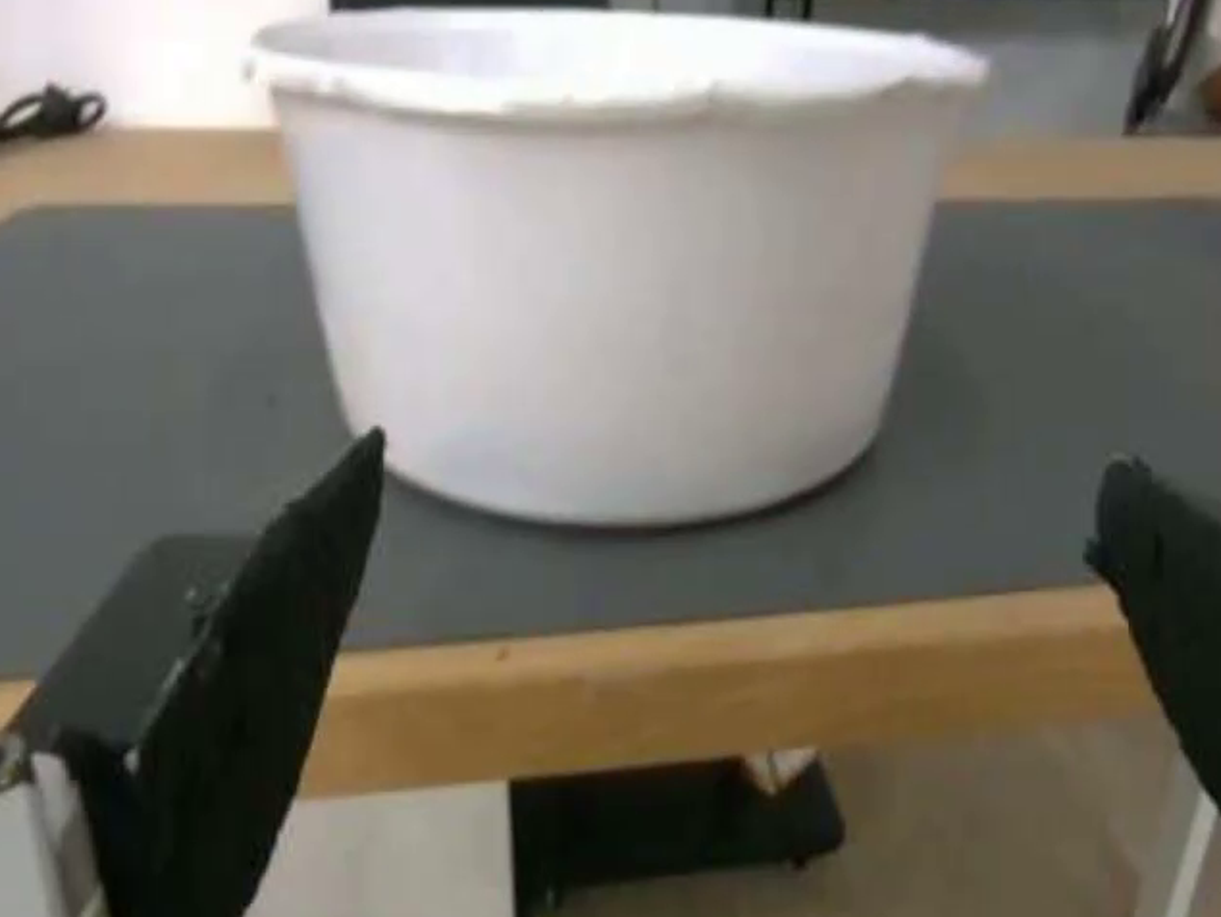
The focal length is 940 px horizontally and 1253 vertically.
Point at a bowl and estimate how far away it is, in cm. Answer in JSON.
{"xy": [609, 257], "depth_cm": 24.1}
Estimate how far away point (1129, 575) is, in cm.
12.2
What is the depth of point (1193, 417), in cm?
36.6
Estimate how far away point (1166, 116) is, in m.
2.073
